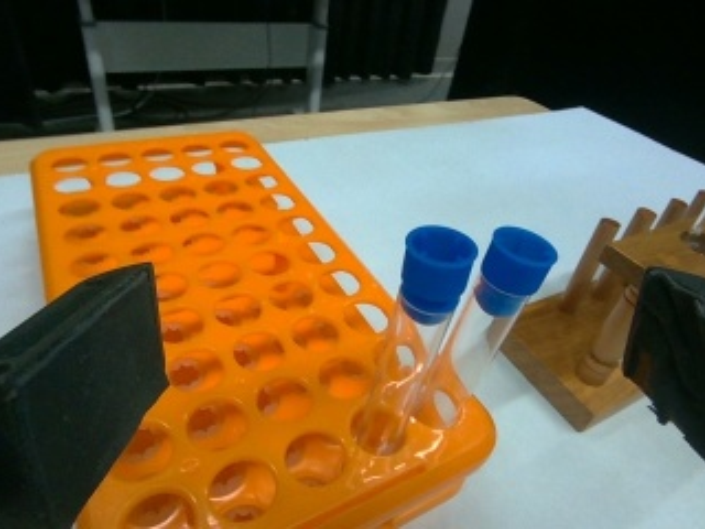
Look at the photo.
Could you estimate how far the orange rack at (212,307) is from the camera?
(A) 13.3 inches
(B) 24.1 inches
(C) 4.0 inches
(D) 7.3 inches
D
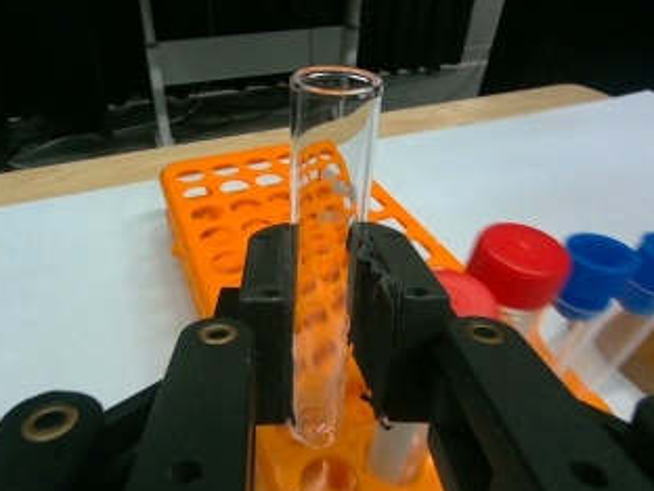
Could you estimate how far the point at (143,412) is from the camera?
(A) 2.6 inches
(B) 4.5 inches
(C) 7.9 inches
A
